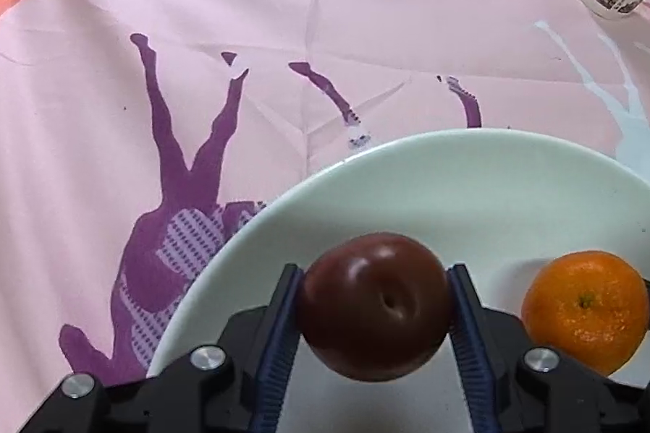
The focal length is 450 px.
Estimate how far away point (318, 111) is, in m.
0.199
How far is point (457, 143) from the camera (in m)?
0.165
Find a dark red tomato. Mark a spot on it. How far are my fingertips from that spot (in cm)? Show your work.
Where the fingertips would meet: at (372, 277), depth ≈ 13.1 cm
Dark red tomato: at (373, 307), depth ≈ 9.7 cm
Forward = object depth - fingertip depth = 9.7 - 13.1 = -3.4 cm
Right of the fingertips ≈ 0.0 cm
Down from the fingertips ≈ -0.2 cm
Total distance = √(forward² + right² + down²) = √((-3.4)² + 0.0² + (-0.2)²) = 3.4 cm
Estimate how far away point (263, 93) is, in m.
0.199
